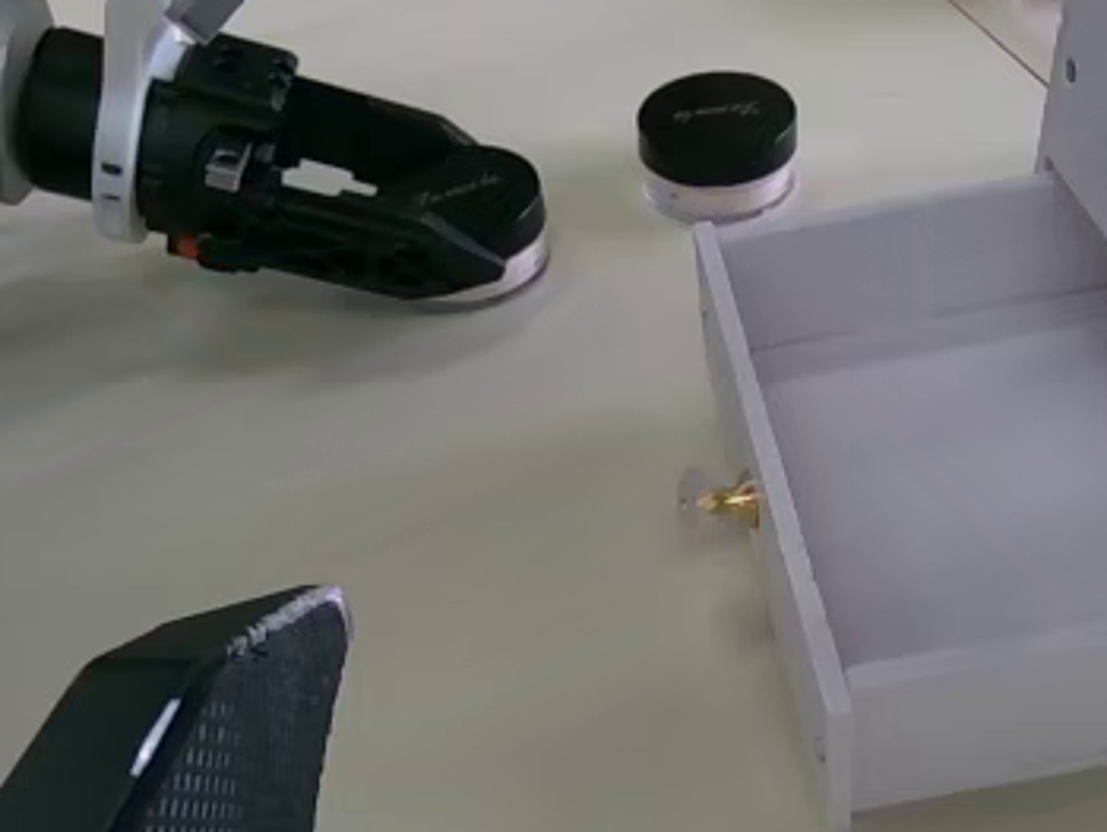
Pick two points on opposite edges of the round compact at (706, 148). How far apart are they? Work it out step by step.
True size ≈ 5.1 cm
Edge pixels: (640, 148), (795, 148)
Size in the image = 795 - 640 = 155 px
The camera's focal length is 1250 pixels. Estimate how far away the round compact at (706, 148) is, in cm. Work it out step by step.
Distance = focal length · true size / size in the image = 1250 · 5.1 / 155 = 41.1 cm
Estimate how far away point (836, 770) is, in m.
0.242
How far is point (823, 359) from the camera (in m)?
0.346
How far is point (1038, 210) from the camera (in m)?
0.315
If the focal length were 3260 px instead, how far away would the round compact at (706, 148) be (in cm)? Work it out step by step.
Distance = focal length · true size / size in the image = 3260 · 5.1 / 155 = 107.3 cm
